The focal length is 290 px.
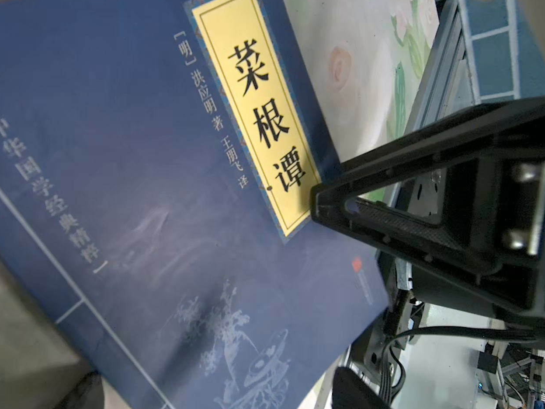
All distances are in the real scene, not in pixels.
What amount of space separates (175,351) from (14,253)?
0.059m

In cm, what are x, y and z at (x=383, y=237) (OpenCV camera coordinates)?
(4.4, 1.3, 13.2)

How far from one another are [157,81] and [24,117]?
0.128 ft

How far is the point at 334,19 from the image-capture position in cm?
19.7

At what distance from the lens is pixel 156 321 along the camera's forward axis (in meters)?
0.091

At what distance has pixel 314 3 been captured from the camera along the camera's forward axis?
17.9 cm

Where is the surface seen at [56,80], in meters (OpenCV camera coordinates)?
(-0.057, -0.031, 0.069)

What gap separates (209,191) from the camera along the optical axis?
10.4 cm

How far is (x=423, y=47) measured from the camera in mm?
329

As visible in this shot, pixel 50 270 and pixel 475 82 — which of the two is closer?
pixel 50 270

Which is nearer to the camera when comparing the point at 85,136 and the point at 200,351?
the point at 85,136

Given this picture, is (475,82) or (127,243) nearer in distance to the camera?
(127,243)

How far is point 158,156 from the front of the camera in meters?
0.093

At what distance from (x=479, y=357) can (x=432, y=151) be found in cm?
65.1

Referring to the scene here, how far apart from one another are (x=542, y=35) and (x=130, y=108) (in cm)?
12.7

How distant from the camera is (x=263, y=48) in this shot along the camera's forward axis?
0.407ft

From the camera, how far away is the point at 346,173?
0.462ft

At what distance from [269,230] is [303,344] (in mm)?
60

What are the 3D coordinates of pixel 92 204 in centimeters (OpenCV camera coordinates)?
(-5.4, 0.0, 8.0)

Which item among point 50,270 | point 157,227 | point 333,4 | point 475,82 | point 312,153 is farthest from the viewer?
point 475,82

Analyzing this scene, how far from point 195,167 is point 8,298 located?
6.6cm

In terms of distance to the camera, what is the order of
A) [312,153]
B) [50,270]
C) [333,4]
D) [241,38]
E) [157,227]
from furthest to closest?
1. [333,4]
2. [312,153]
3. [241,38]
4. [157,227]
5. [50,270]

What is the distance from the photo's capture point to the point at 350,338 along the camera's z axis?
0.182m
